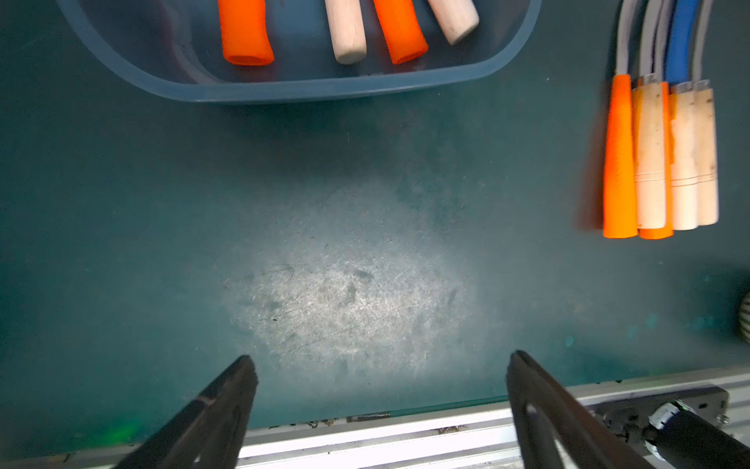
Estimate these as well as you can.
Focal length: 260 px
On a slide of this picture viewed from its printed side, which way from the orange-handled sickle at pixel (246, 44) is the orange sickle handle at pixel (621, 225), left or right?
right
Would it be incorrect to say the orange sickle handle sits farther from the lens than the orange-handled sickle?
no
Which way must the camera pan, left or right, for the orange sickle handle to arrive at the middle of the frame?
right
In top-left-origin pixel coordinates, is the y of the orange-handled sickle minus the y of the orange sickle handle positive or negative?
negative
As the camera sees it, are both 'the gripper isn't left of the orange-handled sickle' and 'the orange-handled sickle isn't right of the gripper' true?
yes
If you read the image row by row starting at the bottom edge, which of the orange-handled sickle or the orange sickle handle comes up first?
the orange sickle handle
